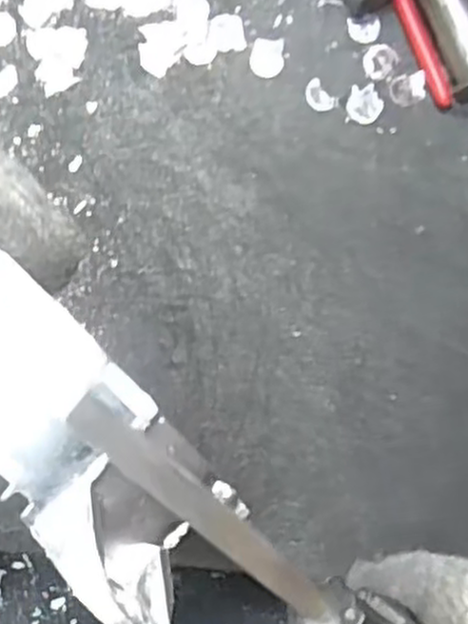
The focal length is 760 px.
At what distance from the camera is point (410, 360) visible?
12.82 inches

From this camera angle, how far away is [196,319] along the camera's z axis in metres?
0.316

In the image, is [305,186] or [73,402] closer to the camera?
[73,402]

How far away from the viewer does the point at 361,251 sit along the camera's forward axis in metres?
0.330

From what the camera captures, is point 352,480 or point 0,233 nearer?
point 0,233

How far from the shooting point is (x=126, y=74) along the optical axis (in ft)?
1.082

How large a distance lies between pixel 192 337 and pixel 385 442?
0.090 metres

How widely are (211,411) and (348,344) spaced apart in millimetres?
64

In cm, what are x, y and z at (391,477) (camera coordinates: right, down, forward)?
(6.3, 6.7, 31.5)

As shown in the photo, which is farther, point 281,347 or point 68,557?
point 281,347

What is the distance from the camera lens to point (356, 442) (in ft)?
1.035

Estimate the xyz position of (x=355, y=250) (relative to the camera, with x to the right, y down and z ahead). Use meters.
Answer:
(0.051, -0.026, 0.329)

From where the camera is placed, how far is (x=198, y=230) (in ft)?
1.058

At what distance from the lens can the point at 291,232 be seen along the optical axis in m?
0.328

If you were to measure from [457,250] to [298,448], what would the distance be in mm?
110

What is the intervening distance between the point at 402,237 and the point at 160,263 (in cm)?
10.5

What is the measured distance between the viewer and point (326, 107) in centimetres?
33.9

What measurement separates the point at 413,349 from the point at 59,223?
15.8 cm

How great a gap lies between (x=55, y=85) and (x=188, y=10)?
0.068m

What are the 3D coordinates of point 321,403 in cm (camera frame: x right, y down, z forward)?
(3.6, 3.8, 31.7)

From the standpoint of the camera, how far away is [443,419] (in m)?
0.323
